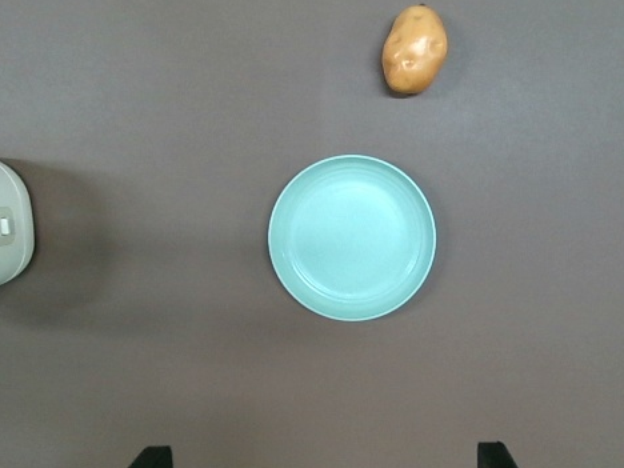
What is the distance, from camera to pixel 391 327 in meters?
0.639

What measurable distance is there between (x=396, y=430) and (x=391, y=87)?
429mm

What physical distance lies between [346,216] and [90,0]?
1.272 feet

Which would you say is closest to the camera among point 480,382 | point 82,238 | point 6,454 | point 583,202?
point 583,202

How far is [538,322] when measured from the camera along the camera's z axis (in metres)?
0.614

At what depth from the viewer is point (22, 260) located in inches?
25.66

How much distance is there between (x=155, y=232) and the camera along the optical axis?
0.661 m

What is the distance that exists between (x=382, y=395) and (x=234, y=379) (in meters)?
0.194

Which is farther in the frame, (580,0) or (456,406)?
(456,406)

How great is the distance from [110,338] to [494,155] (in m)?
0.536

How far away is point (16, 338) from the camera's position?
70.3 cm

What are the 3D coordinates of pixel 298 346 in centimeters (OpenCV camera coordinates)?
(-1.7, 14.4, 65.7)

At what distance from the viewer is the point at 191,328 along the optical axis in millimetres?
671

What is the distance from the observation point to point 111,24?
0.635m

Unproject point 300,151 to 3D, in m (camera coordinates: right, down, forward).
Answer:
(-0.012, -0.098, 0.625)

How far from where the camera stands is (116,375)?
69.2cm

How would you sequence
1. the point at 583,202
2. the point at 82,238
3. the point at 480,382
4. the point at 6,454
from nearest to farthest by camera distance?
the point at 583,202 < the point at 480,382 < the point at 82,238 < the point at 6,454

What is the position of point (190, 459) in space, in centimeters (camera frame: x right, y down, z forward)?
(-16.5, 30.6, 69.6)

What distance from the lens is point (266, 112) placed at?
62.5 cm

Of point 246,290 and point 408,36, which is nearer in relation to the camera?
point 408,36

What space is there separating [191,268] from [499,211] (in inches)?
15.24

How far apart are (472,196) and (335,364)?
27.3 cm

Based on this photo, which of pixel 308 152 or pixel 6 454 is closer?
pixel 308 152
